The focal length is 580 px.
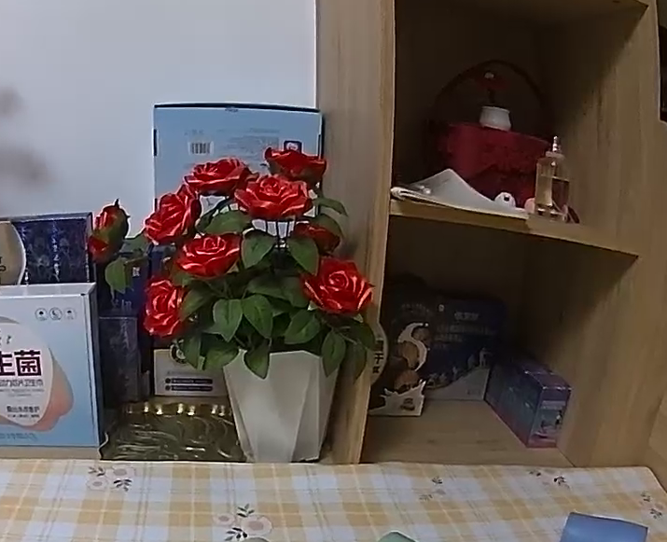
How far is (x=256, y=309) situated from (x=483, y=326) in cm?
60.2

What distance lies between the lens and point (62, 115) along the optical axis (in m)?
0.93

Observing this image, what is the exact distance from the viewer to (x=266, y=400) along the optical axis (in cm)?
72.7

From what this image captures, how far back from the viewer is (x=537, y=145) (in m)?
0.92

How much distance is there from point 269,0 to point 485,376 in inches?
31.49

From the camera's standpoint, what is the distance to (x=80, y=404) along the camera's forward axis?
0.74 m

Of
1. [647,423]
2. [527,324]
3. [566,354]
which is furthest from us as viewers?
[527,324]

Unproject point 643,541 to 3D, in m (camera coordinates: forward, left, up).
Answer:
(0.541, -0.378, -0.268)

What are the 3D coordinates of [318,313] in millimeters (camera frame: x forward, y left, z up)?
(683, 18, -51)

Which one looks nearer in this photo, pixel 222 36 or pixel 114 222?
pixel 114 222

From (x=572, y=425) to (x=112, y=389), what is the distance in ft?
2.59

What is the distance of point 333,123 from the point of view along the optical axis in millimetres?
888

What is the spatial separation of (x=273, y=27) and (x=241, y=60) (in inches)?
3.44

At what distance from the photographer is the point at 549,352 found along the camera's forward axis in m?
1.00

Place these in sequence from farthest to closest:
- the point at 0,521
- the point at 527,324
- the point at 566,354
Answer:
1. the point at 527,324
2. the point at 566,354
3. the point at 0,521

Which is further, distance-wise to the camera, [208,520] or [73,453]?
[73,453]

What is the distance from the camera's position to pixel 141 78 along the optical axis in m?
0.94

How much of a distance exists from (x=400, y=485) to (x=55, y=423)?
1.645 feet

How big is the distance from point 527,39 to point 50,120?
90.6cm

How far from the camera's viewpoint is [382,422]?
96.2 cm

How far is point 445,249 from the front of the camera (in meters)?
1.10

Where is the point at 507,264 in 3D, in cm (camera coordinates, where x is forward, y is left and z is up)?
(112.9, -35.1, 2.7)

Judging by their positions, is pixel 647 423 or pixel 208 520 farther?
pixel 647 423
